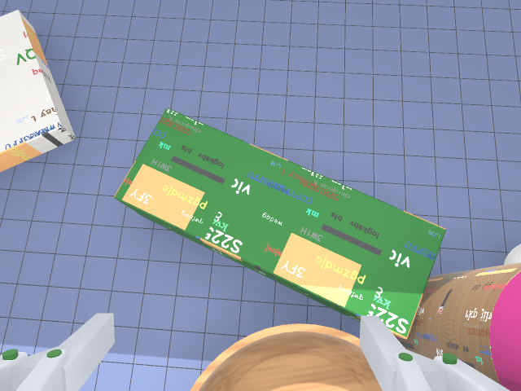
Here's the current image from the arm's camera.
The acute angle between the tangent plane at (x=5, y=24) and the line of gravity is 90 degrees.
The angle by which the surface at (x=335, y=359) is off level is 44 degrees.
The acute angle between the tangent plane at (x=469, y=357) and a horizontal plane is 90 degrees.
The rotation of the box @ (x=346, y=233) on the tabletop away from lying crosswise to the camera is 26 degrees.
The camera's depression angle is 75 degrees.
